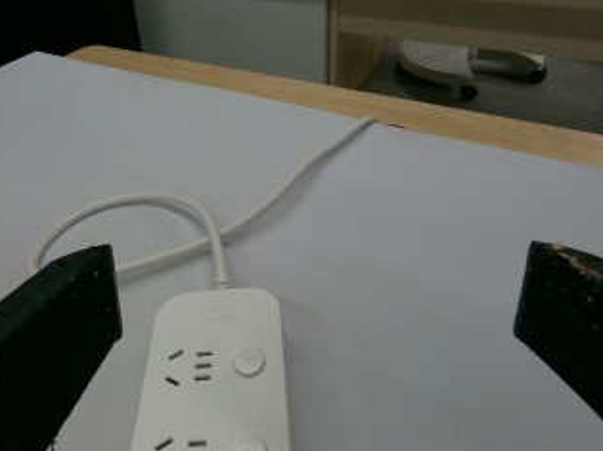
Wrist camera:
- For the log: distance between point (374, 92) and the strip located at (215, 388) in millimetres? A rough figure will do. Use a full sentence.
- The distance of point (374, 92) from the strip located at (215, 388) is about 1579 mm.
- please estimate depth for the strip located at (215, 388)
[millimetres] A rough figure will do. Use a full sentence.
- The strip located at (215, 388) lies at roughly 188 mm from the camera.
- How far is point (374, 92) from me, looking through this camera in millimetres? A rough figure will do. Use a full sentence.
- The z-distance from the camera to point (374, 92) is 1619 mm.
